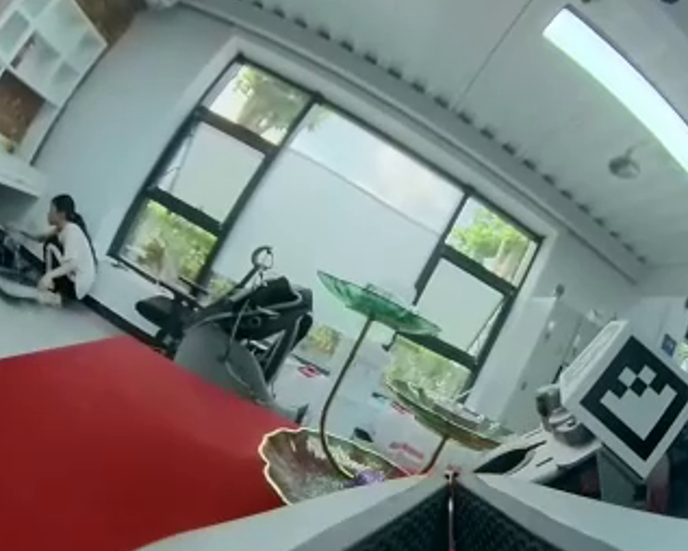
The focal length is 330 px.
1. between the surface at (508, 382) and the surface at (636, 152) which is further from camera
the surface at (508, 382)
2. between the surface at (482, 385) and the surface at (485, 68) which is further from camera
the surface at (482, 385)
3. Tell me the distance between the camera and the surface at (387, 259). In cm, please.
303 centimetres
4. What's the distance to the surface at (344, 100) from the camera position (cm)?
295 centimetres
5. how far away is the surface at (333, 306) from the camera in this shot
In cm, please.
301 centimetres
